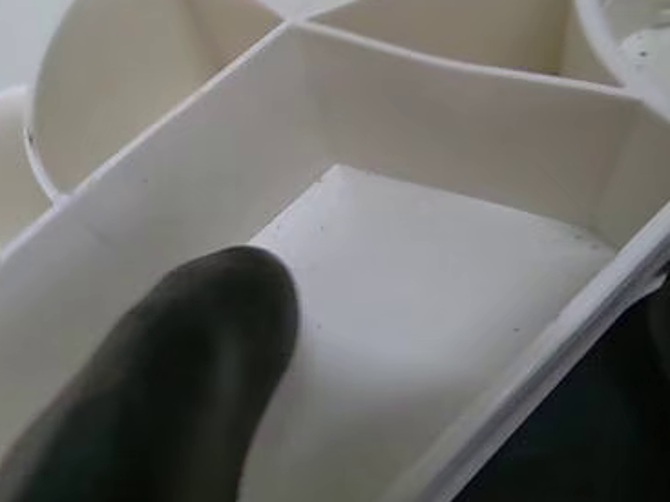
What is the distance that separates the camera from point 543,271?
0.104m

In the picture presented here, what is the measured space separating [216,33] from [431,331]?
5.6cm

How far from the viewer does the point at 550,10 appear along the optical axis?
10.4 centimetres

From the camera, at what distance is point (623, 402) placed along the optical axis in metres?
0.097

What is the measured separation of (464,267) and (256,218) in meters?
0.033

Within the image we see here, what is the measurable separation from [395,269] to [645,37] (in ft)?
0.188

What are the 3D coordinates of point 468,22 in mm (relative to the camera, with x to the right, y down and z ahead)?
(20, -34, 107)

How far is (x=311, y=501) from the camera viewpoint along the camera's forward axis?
94 millimetres

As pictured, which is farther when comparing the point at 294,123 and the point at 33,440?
the point at 294,123

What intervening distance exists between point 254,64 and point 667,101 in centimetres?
5.2

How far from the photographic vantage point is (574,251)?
10.4 centimetres

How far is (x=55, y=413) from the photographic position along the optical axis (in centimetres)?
7.1

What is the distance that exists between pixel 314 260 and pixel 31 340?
0.040 metres

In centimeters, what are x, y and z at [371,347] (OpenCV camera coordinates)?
(0.5, 1.4, 10.6)

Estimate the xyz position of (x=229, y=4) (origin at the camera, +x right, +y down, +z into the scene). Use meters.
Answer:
(-0.015, -0.036, 0.109)

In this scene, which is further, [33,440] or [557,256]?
[557,256]

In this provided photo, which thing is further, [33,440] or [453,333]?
[453,333]

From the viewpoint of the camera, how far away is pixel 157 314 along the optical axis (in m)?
0.086

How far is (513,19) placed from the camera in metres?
0.106

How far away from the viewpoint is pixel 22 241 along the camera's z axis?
3.54 inches
